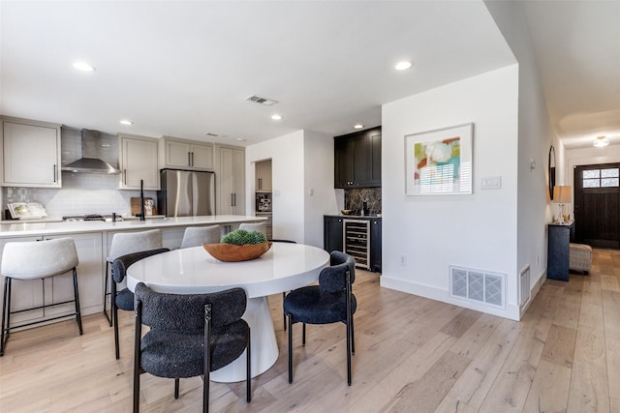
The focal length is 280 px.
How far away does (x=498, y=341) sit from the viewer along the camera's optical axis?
217 centimetres

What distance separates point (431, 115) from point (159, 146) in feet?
15.0

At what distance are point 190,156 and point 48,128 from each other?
199cm

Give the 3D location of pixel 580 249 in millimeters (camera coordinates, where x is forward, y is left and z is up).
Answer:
(4121, -3931, -619)

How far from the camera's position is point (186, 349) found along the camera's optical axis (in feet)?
4.11

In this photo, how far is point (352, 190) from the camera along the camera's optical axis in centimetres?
539

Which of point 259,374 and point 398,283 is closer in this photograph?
point 259,374

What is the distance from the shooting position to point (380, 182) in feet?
15.0

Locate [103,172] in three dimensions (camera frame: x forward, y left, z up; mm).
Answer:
(4664, 3398, 557)

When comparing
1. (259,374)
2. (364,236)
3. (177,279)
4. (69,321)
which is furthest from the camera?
(364,236)

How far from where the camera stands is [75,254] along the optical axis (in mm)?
2332

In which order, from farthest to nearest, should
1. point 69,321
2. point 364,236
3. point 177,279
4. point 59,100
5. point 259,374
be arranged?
point 364,236
point 59,100
point 69,321
point 259,374
point 177,279

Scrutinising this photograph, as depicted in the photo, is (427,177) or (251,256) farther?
(427,177)

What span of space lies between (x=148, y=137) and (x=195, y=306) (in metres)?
4.95

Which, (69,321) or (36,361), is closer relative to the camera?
(36,361)

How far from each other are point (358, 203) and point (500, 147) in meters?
2.87

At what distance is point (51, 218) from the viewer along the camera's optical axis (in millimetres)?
4383

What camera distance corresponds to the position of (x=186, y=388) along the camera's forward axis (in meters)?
1.68

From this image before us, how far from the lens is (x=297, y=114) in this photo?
3.84 metres

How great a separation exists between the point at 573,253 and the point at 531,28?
3.29 metres

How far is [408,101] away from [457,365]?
2610 mm

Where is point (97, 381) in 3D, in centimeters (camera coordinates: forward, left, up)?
(174, 131, -108)

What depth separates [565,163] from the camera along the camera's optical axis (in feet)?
22.0
